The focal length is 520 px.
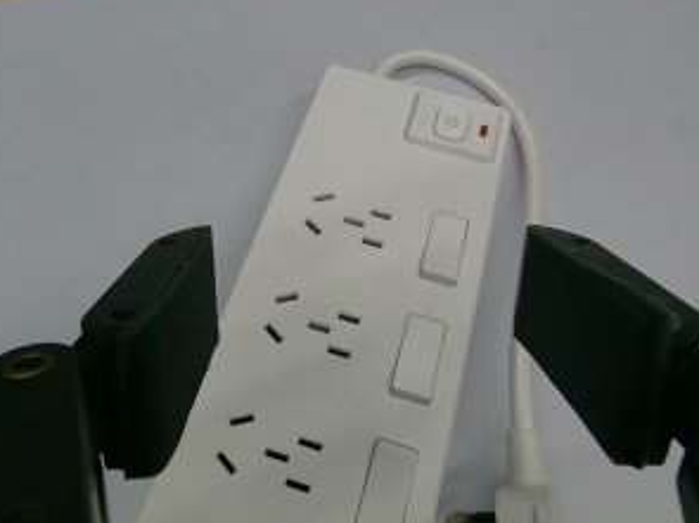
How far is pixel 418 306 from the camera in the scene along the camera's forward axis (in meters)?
0.186

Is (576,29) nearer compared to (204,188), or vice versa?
(204,188)

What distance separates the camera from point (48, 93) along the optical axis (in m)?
0.248

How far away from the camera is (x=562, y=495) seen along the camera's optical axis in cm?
18.5

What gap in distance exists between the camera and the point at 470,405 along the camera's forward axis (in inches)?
7.69

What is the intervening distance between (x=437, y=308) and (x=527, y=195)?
7.2cm

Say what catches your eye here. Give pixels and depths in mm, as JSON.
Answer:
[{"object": "plug", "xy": [512, 509], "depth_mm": 152}, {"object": "power strip", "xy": [354, 330], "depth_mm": 181}]

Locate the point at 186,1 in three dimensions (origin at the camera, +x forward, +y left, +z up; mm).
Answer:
(279, 90, 144)

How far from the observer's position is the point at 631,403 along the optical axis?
0.260 feet

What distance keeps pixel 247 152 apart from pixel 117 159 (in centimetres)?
6.0

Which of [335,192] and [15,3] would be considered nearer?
[335,192]

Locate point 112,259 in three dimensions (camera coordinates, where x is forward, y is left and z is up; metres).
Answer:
(0.213, 0.100, 0.001)

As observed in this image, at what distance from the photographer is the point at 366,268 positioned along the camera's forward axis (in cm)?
19.1

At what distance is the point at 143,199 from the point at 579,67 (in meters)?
0.229

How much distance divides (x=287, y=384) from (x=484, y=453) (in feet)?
0.253

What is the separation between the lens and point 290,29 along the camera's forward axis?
273 millimetres

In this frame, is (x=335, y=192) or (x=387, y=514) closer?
(x=387, y=514)

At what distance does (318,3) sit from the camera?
0.924 ft
